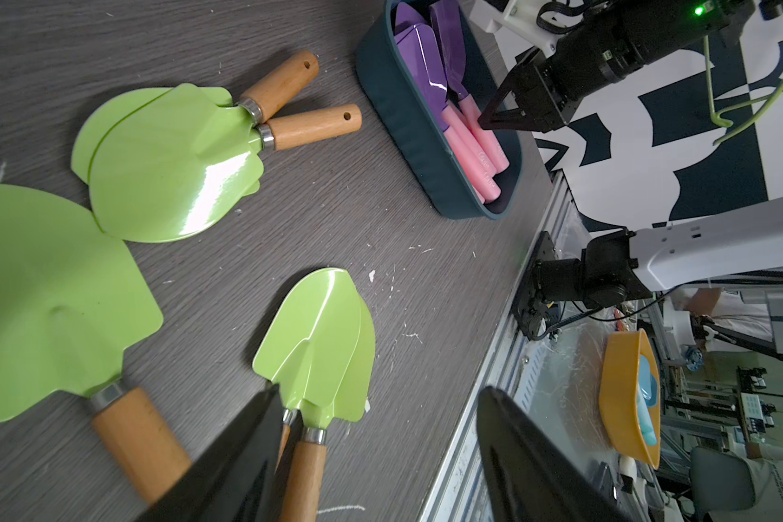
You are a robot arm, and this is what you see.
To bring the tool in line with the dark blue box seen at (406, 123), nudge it right.
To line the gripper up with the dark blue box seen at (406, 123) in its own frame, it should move 1.3 in right and 1.5 in up.
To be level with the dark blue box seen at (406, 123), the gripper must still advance 10.2 in.
